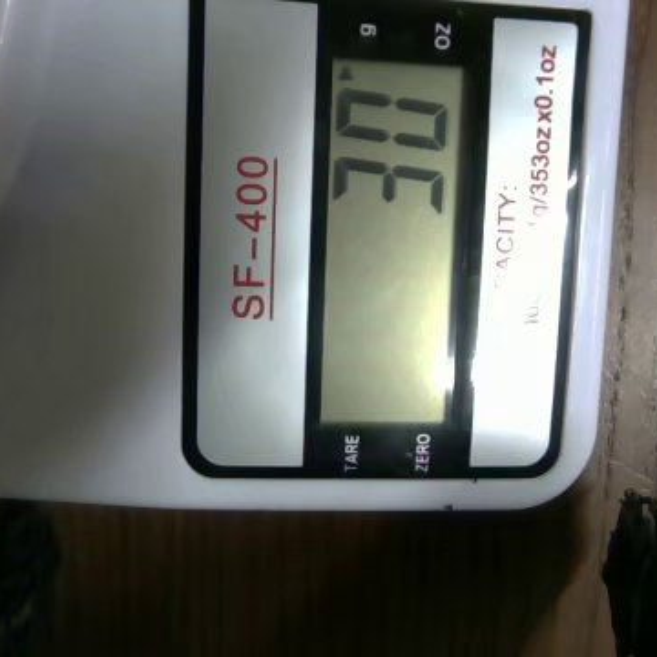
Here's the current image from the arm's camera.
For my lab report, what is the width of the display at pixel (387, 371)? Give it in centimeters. 1.8 centimeters wide.
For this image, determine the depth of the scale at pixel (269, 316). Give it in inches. About 3.4 inches from the camera.
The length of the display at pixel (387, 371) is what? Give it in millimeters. Estimated 52 millimeters.
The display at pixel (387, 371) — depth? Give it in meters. Its depth is about 0.088 meters.
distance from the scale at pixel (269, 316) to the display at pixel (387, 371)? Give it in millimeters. I get 19 millimeters.
